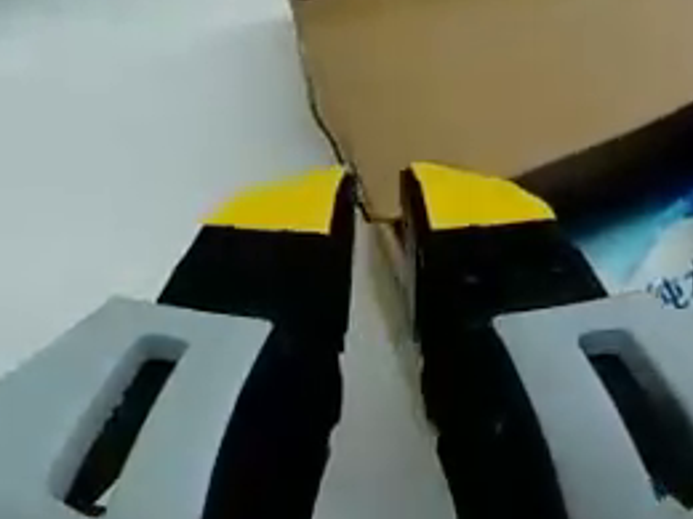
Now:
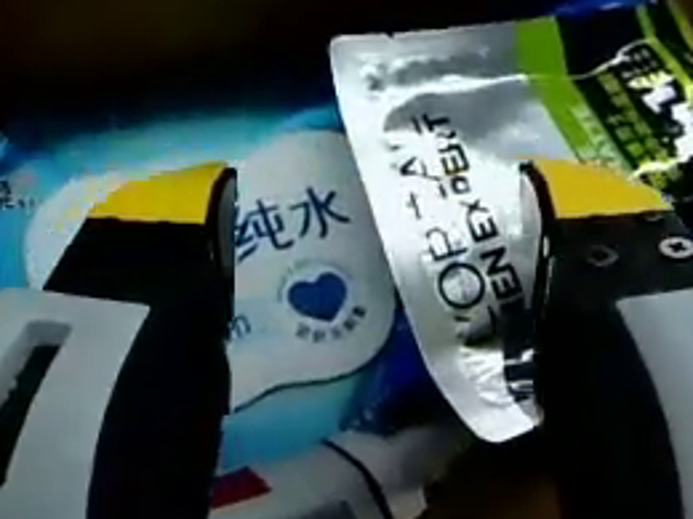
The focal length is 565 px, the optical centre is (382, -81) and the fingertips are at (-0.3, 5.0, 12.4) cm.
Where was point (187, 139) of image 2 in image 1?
[604, 247]
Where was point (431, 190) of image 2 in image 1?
out of view
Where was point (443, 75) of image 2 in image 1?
out of view
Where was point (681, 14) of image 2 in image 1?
out of view
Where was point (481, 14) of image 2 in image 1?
out of view
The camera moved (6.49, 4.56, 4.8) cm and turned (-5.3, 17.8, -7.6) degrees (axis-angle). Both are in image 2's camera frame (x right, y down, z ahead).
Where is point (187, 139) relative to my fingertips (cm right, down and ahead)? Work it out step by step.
Same point in image 1: (604, 247)
Lens distortion: too large to triangulate
Depth by eye ≈ 14.6 cm
Right of the camera ≈ -5.6 cm
Down from the camera ≈ 6.3 cm
From the fingertips = (right, down, depth) − fingertips = (-5.6, 6.3, 14.6) − (-0.3, 5.0, 12.4) = (-5.3, 1.3, 2.2) cm
Between the fingers? no
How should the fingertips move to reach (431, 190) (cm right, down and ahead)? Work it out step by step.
Same point in image 1: out of view, so can't triangulate
Depth by eye ≈ 13.2 cm
Right of the camera ≈ 1.3 cm
Down from the camera ≈ 6.9 cm
From the fingertips = (right, down, depth) − fingertips = (1.3, 6.9, 13.2) − (-0.3, 5.0, 12.4) = (1.6, 1.9, 0.8) cm
Between the fingers? no
